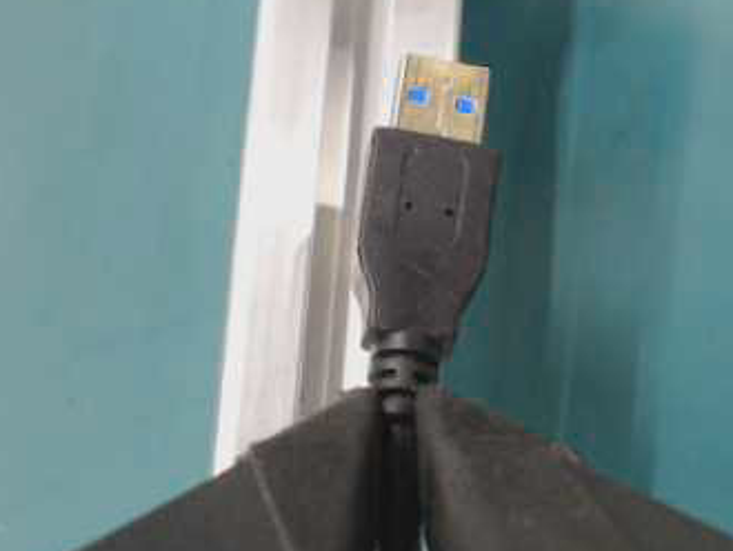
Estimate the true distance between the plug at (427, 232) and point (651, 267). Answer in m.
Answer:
about 0.078m
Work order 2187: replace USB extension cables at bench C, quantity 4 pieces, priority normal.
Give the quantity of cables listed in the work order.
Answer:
4 pieces
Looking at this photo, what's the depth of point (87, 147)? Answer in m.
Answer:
about 0.229m
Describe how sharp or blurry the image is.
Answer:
The image is somewhat soft and low in resolution, with fine details smeared.
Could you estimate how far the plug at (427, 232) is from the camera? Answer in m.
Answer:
about 0.164m
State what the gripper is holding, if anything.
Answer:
The gripper is holding a black cable with a USB connector, pinched just below the connector.
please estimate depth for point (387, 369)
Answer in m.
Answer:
about 0.159m
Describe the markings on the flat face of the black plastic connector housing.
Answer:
Two small dark dots side by side
